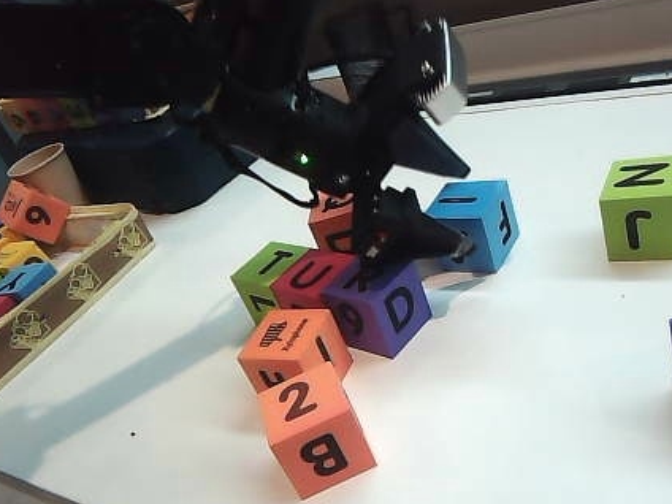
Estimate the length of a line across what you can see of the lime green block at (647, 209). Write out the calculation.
Physical size ~ 6.6 cm
Edges: (647, 159), (647, 259)
Apparent size = 259 - 159 = 100 px
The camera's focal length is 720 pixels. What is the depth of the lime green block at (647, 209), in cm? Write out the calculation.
Distance from the camera = focal length * physical size / apparent size = 720 * 6.6 / 100 = 47.5 cm
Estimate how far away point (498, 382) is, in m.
0.449
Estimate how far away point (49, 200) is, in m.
0.840
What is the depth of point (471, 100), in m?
0.798
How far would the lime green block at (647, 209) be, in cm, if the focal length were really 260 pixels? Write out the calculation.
Distance from the camera = focal length * physical size / apparent size = 260 * 6.6 / 100 = 17.2 cm
